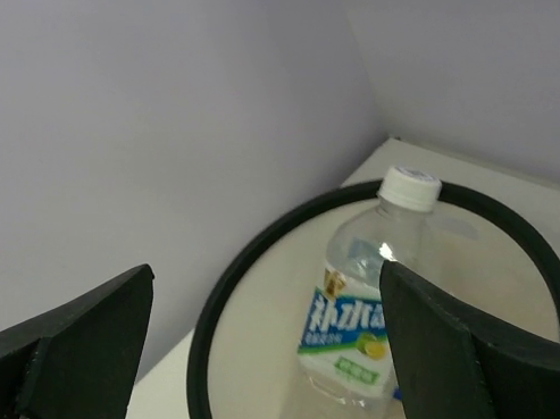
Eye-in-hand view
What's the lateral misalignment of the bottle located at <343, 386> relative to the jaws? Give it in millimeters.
Right: 41mm
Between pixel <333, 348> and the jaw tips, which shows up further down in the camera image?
Pixel <333, 348>
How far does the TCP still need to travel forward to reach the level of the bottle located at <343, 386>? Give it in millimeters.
10mm
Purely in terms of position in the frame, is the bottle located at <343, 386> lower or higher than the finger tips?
Lower
